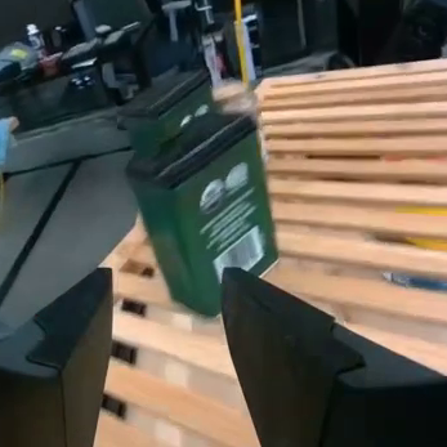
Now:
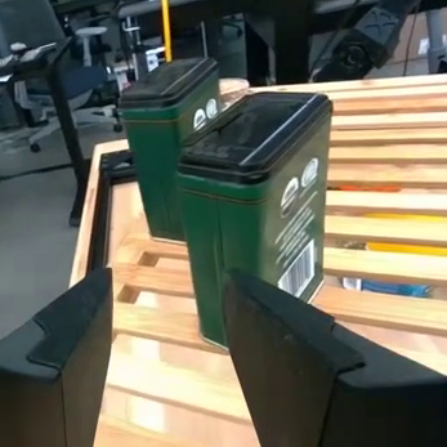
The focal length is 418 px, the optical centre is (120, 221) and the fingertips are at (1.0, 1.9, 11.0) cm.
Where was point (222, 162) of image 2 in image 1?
[150, 173]
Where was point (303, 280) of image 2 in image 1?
[248, 258]
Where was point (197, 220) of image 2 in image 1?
[150, 213]
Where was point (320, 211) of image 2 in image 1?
[262, 205]
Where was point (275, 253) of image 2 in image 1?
[204, 238]
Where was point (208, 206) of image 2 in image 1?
[149, 204]
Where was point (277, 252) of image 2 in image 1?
[207, 238]
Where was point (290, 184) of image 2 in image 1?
[210, 187]
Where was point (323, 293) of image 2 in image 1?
[281, 271]
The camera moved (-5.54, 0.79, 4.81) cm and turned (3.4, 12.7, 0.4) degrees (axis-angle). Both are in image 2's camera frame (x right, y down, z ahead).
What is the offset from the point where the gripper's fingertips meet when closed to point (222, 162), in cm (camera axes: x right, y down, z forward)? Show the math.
Same point in image 1: (150, 173)
Lens distortion: small
With the camera's turn undone = (150, 173) rotated by (-3.4, -12.7, -0.4) degrees = (57, 198)
Shift in x = 57 − 222 = -165 px
Pixels from centre = 57 − 120 = -63 px
Depth = (focal length × move right − pixels from centre × move ahead) / shift = (418 × (-5.54) − (-63) × 4.81) / (-165) = (-2315.72 − (-303.03)) / (-165) = -2012.69 / (-165) = 12.2 cm
Right of the camera = (x − centre x) × depth / focal length = (222 − 120) × 12.2 / 418 = 3.0 cm
Down from the camera = (y − centre y) × depth / focal length = (162 − 221) × 12.2 / 418 = -1.7 cm
Offset = (right, down, depth) − fingertips = (3.0, -1.7, 12.2) − (1.0, 1.9, 11.0) = (2.0, -3.6, 1.2) cm
Would closing now pinch that exact spot? no
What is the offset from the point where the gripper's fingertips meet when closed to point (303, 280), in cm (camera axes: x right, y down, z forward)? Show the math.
Same point in image 1: (248, 258)
Lens distortion: small
With the camera's turn undone = (248, 258) rotated by (-3.4, -12.7, -0.4) degrees = (152, 281)
Shift in x = 152 − 303 = -151 px
Pixels from centre = 152 − 120 = 32 px
Depth = (focal length × move right − pixels from centre × move ahead) / shift = (418 × (-5.54) − 32 × 4.81) / (-151) = (-2315.72 − 153.92) / (-151) = -2469.64 / (-151) = 16.4 cm
Right of the camera = (x − centre x) × depth / focal length = (303 − 120) × 16.4 / 418 = 7.2 cm
Down from the camera = (y − centre y) × depth / focal length = (280 − 221) × 16.4 / 418 = 2.3 cm
Offset = (right, down, depth) − fingertips = (7.2, 2.3, 16.4) − (1.0, 1.9, 11.0) = (6.2, 0.4, 5.4) cm
Would closing now pinch that exact spot? no
